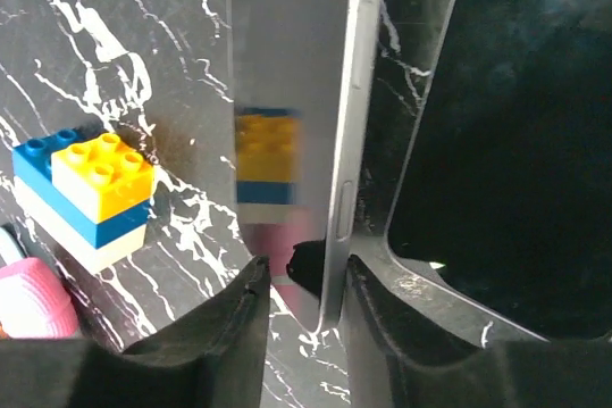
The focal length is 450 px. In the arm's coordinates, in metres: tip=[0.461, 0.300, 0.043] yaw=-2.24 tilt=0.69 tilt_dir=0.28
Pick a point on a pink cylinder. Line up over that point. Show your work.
Pink cylinder: pixel (27, 296)
Going straight down, the gripper lands at: (307, 268)
Error right in the image ≈ -0.225 m
Error up in the image ≈ -0.106 m
Image right, in the arm's axes = (cos(yaw), sin(yaw)) = (cos(-2.24), sin(-2.24)) = (-0.620, -0.784)
Image up, in the arm's axes = (-sin(yaw), cos(yaw)) = (0.784, -0.620)
Move = error right × image right + error up × image up = -0.225 × (-0.620, -0.784) + (-0.106) × (0.784, -0.620) = (0.056, 0.242) m
Target = tip + move = (0.461, 0.300) + (0.056, 0.242) = (0.517, 0.542) m
Length of the move = √(0.056² + 0.242²) = 0.248 m
Lined up to begin with (within 0.02 m)? 0.248 ≥ 0.02, so no
